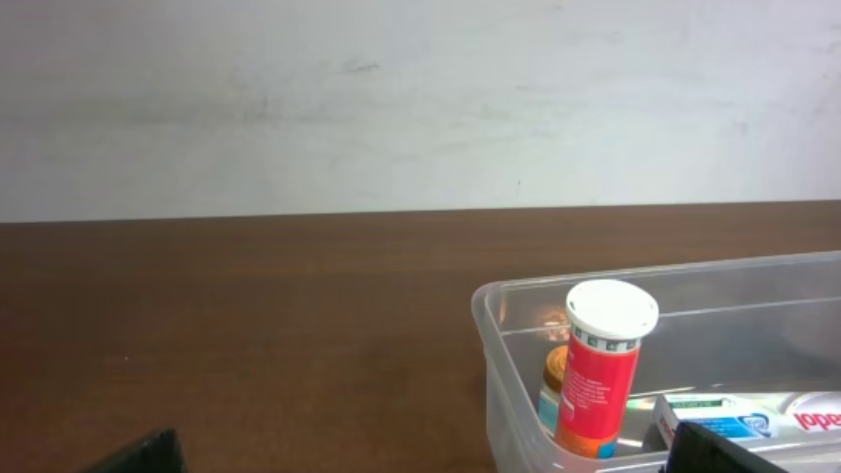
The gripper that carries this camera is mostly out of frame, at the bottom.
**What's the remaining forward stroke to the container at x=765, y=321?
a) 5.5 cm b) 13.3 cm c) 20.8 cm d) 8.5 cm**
c

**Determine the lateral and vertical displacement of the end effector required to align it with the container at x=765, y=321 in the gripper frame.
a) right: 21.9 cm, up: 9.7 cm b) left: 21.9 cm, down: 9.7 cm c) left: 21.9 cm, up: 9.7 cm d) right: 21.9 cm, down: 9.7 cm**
d

